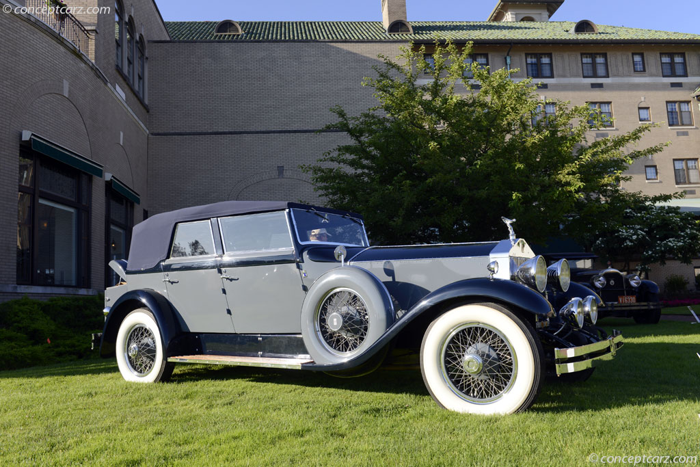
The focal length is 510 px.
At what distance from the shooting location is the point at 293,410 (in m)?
4.02

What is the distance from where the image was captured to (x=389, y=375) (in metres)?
5.62

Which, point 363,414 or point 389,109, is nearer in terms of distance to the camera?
point 363,414

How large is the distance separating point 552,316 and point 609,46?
26.9 m

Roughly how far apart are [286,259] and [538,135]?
356 inches

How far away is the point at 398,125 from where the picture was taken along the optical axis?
12.4m

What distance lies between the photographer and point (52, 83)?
37.6ft

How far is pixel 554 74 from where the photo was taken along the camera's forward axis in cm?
2586

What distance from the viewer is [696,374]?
5.10 meters

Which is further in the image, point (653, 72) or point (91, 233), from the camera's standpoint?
point (653, 72)

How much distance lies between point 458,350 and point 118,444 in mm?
2471

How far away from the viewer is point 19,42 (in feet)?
34.0

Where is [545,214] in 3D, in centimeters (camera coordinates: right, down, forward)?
(437, -43, 1135)

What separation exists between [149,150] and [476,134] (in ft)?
44.8

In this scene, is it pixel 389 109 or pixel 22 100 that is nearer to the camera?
pixel 22 100

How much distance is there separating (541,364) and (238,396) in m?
2.67

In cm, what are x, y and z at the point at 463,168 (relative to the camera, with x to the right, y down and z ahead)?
(258, -148, 1156)

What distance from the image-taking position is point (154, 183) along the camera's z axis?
1995 cm

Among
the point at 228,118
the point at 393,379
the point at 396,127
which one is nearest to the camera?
the point at 393,379

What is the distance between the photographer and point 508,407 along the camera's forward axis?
361cm

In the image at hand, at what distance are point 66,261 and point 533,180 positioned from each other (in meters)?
11.0

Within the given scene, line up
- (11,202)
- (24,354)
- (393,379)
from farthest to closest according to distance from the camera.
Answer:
(11,202) → (24,354) → (393,379)

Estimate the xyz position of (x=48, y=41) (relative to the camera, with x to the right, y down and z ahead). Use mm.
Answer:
(-6717, -4285, 11320)
